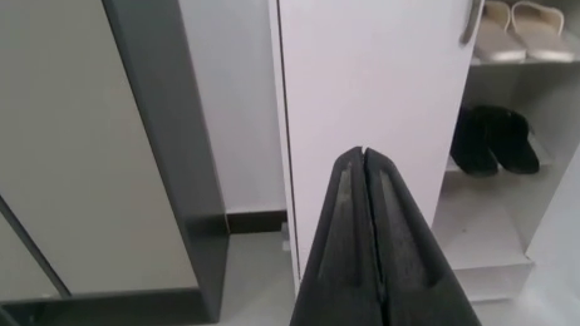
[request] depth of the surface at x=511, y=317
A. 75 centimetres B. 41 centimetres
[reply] A
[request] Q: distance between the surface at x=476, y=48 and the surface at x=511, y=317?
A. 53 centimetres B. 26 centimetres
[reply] A
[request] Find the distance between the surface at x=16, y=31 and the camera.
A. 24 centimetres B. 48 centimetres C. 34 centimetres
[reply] B
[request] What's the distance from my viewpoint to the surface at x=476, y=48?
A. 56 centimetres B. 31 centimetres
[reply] A
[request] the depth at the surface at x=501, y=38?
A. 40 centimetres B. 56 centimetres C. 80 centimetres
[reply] B
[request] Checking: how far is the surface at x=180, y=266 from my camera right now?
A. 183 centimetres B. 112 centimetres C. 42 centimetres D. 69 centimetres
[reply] D
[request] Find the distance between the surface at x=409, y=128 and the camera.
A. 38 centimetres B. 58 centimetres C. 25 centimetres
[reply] B
